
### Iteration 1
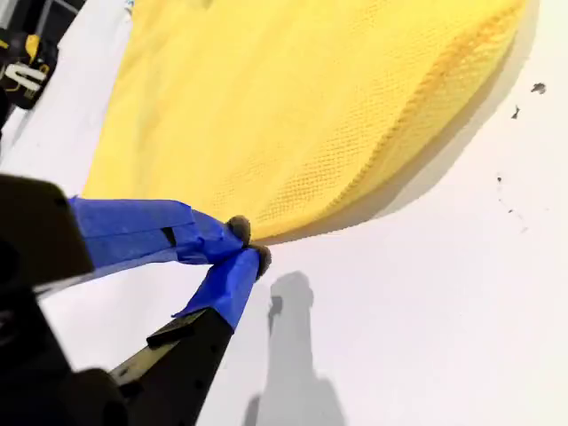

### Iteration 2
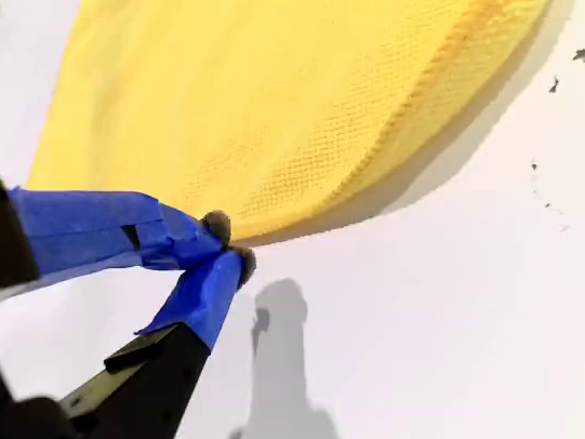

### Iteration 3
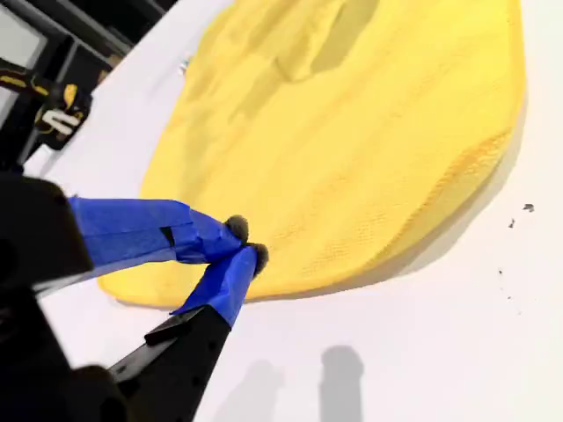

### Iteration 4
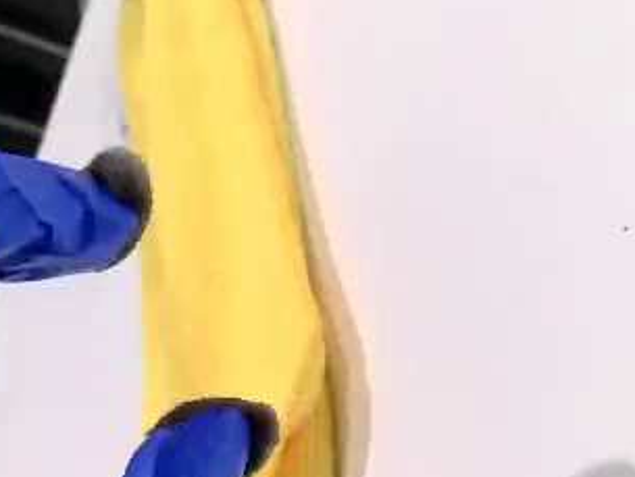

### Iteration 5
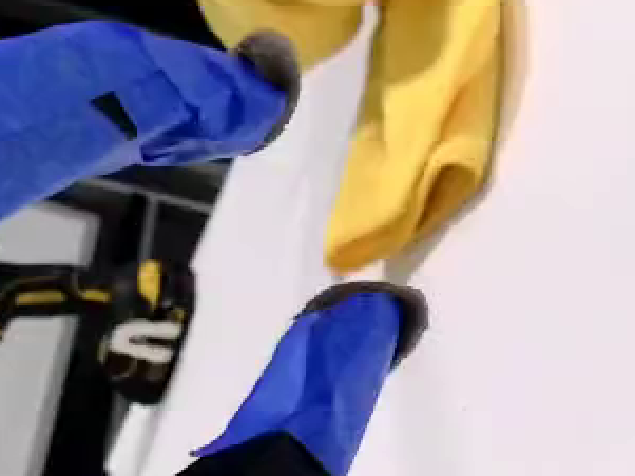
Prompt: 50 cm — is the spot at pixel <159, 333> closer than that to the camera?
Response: no

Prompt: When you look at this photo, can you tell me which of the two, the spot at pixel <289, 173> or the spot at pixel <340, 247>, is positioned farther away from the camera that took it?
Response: the spot at pixel <289, 173>

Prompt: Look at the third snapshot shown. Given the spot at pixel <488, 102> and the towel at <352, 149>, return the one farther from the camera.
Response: the towel at <352, 149>

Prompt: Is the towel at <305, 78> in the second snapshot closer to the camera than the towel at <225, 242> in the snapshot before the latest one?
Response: yes

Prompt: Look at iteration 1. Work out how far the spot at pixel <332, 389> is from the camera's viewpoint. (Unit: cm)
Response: 13.1 cm

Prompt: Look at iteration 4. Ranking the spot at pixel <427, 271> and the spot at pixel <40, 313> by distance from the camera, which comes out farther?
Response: the spot at pixel <40, 313>

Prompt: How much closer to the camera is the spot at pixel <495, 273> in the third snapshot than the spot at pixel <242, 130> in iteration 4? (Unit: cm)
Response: 15.5 cm

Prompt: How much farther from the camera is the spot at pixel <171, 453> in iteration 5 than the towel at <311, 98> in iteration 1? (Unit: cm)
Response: 50.7 cm

